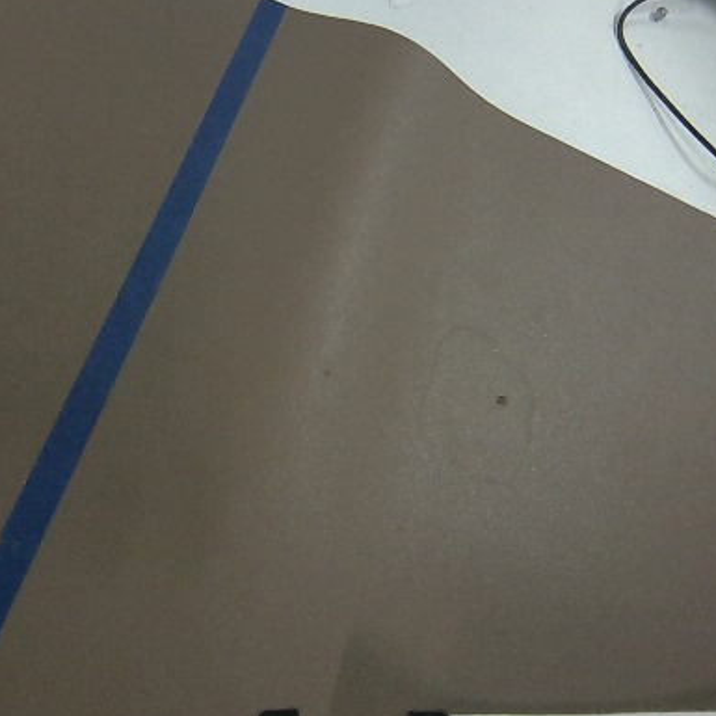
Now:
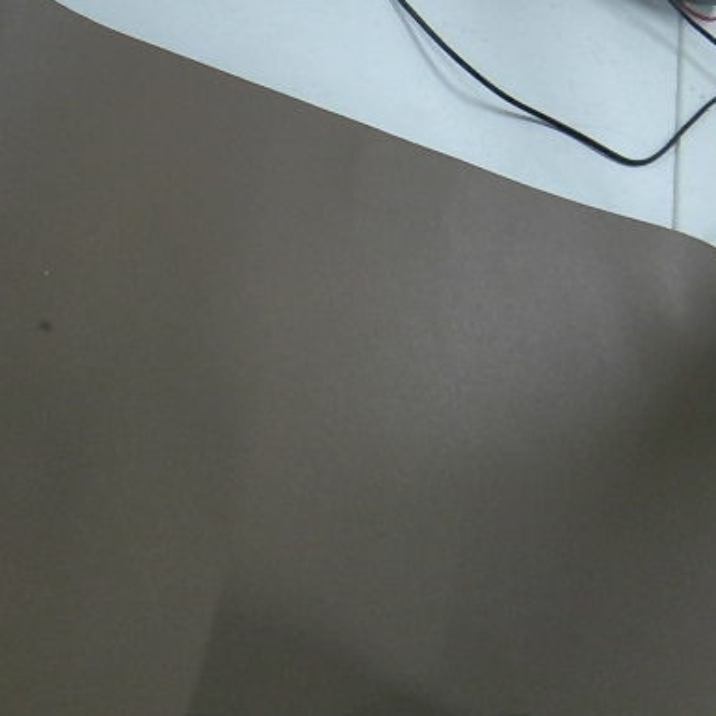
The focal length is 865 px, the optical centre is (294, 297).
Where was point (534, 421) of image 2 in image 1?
out of view
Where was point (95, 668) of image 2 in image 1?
out of view
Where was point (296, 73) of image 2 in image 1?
hidden
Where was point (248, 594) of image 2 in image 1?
out of view
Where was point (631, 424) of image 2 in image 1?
out of view
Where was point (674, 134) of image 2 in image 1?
out of view
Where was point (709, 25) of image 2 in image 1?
out of view
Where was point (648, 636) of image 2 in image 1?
out of view
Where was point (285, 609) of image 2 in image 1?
out of view
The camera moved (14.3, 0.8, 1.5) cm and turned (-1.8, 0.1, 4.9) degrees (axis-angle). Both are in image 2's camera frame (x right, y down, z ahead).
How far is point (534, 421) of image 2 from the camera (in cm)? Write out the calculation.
Match in image 1: out of view, so can't triangulate
Estimated depth: about 31.0 cm
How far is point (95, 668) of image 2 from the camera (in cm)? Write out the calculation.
Match in image 1: out of view, so can't triangulate
Estimated depth: about 23.5 cm
